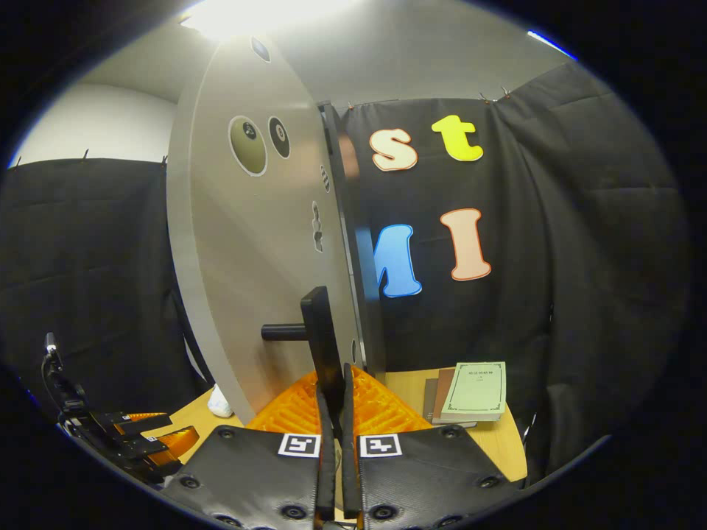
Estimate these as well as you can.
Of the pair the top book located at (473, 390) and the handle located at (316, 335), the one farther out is the top book.
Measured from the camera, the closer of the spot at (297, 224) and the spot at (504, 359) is the spot at (297, 224).
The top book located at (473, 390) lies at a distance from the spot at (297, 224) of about 65.5 centimeters.
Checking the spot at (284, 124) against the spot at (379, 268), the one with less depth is the spot at (284, 124).
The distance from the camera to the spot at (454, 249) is 85.9 centimeters.
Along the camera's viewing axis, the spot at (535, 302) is 71.9 centimeters out.
